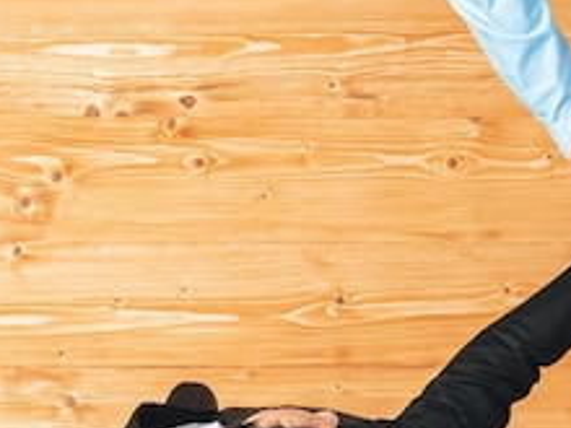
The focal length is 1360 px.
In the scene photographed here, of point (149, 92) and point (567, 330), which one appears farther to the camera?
point (149, 92)

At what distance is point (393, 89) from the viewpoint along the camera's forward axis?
2.14 m

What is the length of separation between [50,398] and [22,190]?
33cm

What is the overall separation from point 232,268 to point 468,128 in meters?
0.43

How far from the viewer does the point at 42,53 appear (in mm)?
2222

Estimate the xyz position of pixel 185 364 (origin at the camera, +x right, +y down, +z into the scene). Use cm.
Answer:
(-15, 23, 216)

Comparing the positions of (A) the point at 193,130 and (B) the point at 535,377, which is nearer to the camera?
(B) the point at 535,377

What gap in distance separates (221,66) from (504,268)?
55 centimetres

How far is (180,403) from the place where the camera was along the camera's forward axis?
206 cm

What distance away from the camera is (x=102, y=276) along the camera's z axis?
2177 millimetres

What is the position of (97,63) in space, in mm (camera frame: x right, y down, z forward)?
(-293, -238, 2203)

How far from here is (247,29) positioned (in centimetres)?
218

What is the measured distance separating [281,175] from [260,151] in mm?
49

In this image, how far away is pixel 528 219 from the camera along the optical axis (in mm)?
2092

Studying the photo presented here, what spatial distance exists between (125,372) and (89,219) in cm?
24

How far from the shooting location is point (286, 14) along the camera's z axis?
2167mm

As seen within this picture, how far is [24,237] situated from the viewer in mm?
2198

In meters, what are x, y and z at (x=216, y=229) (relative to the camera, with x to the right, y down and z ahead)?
(-0.10, 0.02, 2.16)

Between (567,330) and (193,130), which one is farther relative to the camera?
(193,130)

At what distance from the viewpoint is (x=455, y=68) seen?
212cm

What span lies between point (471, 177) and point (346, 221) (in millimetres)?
206
